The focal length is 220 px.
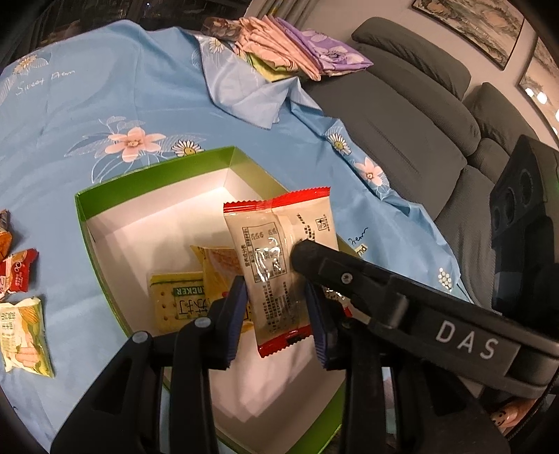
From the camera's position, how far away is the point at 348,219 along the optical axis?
402 millimetres

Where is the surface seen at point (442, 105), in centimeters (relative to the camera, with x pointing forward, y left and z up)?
(53.4, -61.4, 46.8)

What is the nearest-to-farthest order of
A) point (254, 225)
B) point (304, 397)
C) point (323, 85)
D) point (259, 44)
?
point (254, 225) → point (304, 397) → point (259, 44) → point (323, 85)

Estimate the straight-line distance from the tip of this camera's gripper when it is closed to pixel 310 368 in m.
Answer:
0.126

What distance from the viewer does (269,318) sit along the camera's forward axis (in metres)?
0.116

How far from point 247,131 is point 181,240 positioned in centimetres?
35.3

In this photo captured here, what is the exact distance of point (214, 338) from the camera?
0.231ft

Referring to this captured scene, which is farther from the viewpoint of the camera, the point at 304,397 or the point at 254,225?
the point at 304,397

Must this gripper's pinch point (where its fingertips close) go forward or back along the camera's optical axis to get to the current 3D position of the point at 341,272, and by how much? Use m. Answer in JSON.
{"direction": "back", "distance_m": 0.042}

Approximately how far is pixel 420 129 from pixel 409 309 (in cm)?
76.4

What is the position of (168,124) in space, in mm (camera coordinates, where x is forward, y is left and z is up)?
(354, 227, 211)

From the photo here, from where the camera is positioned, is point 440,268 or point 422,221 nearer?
point 440,268

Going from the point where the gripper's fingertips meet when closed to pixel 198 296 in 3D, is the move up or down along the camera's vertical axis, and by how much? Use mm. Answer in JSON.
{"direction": "down", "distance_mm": 25}

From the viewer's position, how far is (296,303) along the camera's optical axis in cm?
12.0

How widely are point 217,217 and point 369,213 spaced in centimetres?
29.9

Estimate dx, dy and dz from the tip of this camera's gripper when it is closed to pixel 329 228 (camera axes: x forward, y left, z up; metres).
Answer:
(0.004, -0.031, 0.035)

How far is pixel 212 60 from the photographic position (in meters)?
0.422

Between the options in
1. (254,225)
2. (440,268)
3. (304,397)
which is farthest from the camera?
(440,268)

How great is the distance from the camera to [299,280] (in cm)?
12.1

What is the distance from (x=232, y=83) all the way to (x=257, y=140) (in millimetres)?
206

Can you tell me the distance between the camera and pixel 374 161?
0.564 m

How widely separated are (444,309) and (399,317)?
0.013 meters

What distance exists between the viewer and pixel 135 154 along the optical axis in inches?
10.59

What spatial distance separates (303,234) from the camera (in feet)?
0.412

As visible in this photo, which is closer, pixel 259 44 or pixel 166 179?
pixel 166 179

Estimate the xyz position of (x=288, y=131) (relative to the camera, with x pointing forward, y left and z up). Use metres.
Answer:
(0.560, -0.021, 0.274)

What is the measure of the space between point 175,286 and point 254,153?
32.6 centimetres
